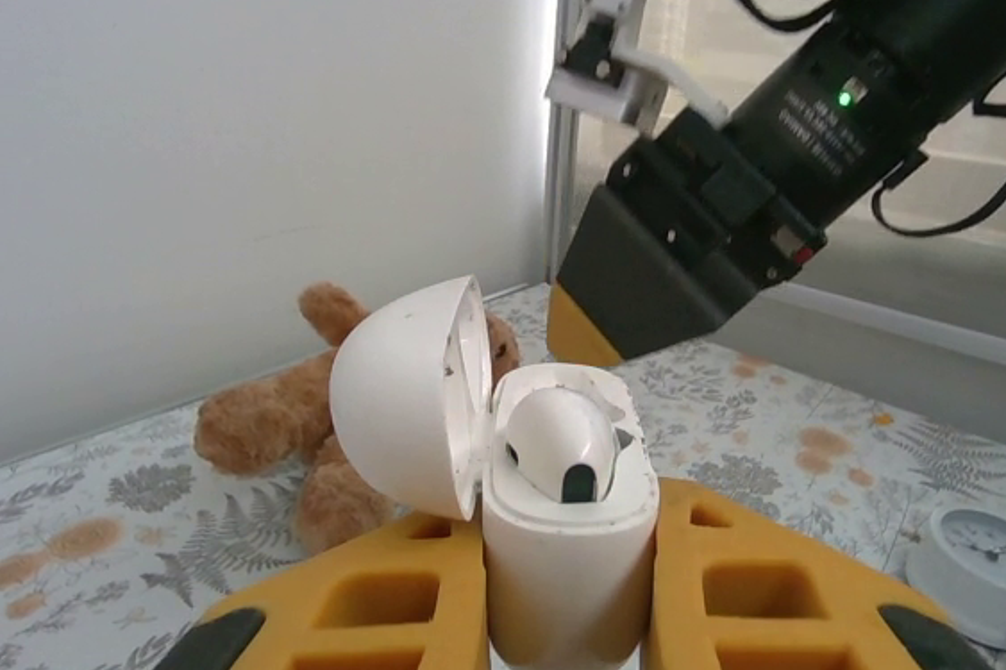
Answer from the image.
Query: Which one is more in the foreground, the small clock at pixel (987, 565) or the white charging case at pixel (420, 422)?
Result: white charging case
Query: In this image, is the white earbud at pixel (563, 445) narrower than 3 centimeters?
Result: Yes
Query: Distance between the small clock at pixel (987, 565) and the white charging case at pixel (420, 422) please
Use centimeters.
Result: 50
Query: please estimate depth for the white earbud at pixel (563, 445)
Use centimeters.
Result: 8
